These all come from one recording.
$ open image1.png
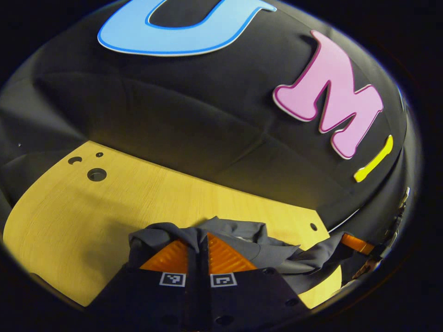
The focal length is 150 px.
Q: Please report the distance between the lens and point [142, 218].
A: 26.4 centimetres
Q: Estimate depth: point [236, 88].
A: 23.5 centimetres
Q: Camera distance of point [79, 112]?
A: 22.0 centimetres
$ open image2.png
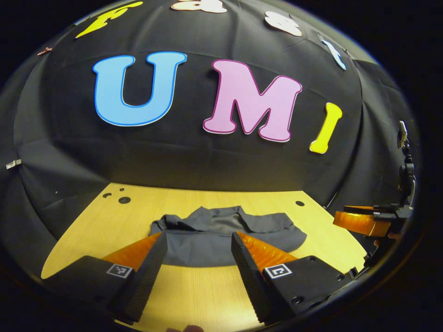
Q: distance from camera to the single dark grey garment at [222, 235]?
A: 42.3 centimetres
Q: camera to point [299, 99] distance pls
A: 48.4 centimetres
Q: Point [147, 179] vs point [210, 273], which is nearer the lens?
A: Point [210, 273]
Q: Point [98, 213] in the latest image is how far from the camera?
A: 37.5 centimetres
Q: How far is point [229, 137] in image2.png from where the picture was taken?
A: 52.7 centimetres
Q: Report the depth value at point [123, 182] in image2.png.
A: 56.7 centimetres
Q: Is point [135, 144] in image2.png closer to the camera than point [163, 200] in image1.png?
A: No
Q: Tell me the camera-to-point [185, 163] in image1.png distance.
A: 38.4 centimetres
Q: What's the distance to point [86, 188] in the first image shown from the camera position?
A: 23.4 centimetres
